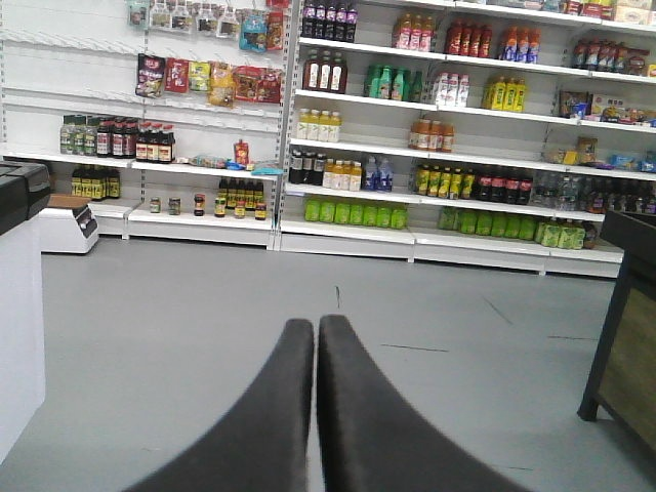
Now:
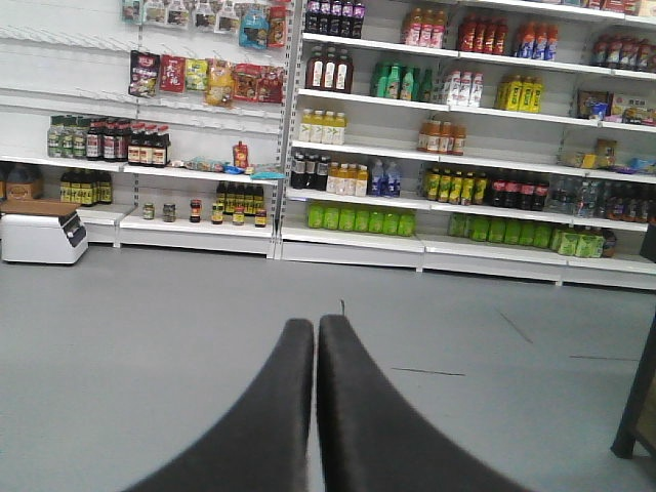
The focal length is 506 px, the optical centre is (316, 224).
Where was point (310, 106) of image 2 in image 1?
[306, 105]
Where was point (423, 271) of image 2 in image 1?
[414, 261]
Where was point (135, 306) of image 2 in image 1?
[146, 291]
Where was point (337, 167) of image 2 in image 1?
[333, 163]
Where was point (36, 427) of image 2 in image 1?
[63, 391]
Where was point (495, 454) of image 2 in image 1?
[472, 416]
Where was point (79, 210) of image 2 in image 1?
[90, 204]
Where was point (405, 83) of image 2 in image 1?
[396, 84]
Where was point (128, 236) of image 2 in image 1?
[136, 228]
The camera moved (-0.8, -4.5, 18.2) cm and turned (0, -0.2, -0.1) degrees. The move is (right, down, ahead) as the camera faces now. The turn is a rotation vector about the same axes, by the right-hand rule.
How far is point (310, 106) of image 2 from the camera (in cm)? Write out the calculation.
Match in image 1: (306, 105)
Lens distortion: small
Corrected for the turn = (306, 105) rotated by (0, 0.2, 0.1) degrees = (308, 105)
Disparity in x = 308 - 310 = -2 px, too small to triangulate
Estimated depth ≈ 312.3 cm
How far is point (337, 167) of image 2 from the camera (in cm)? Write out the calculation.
Match in image 1: (333, 163)
Lens distortion: small
Corrected for the turn = (333, 163) rotated by (0, 0.2, 0.1) degrees = (335, 163)
Disparity in y = 163 - 167 = -4 px, too small to triangulate
Estimated depth ≈ 298.7 cm
